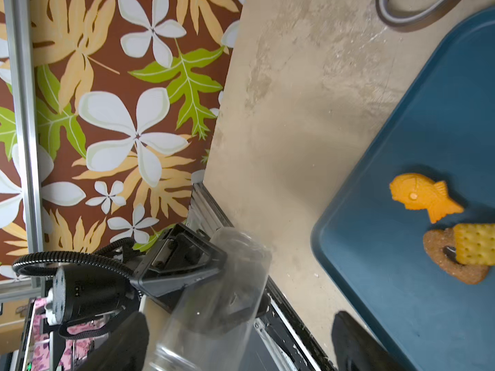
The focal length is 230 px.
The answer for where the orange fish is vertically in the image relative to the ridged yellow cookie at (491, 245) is up.
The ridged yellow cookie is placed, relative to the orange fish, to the right in this shot.
